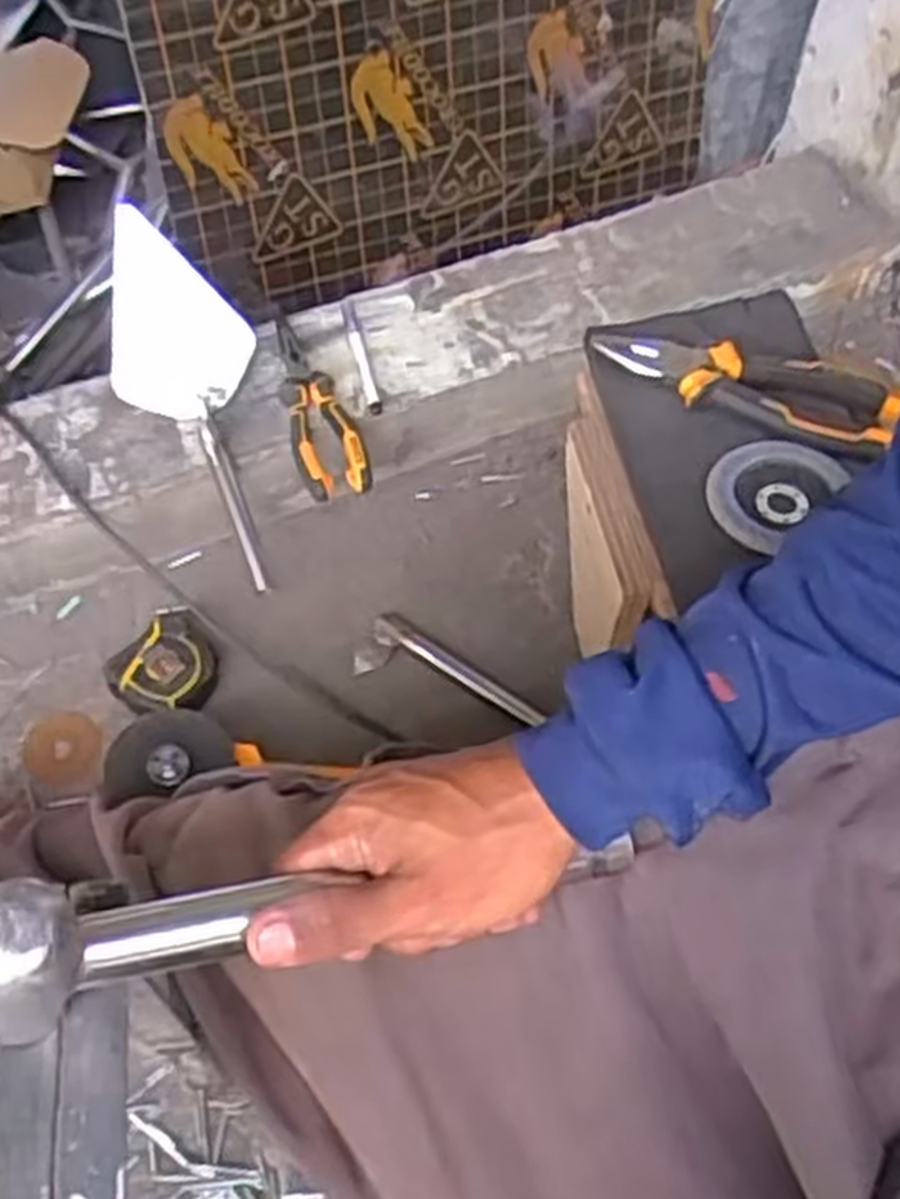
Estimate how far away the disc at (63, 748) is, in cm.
94.4
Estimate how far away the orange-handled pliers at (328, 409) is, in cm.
98.3
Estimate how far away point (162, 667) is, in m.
0.92
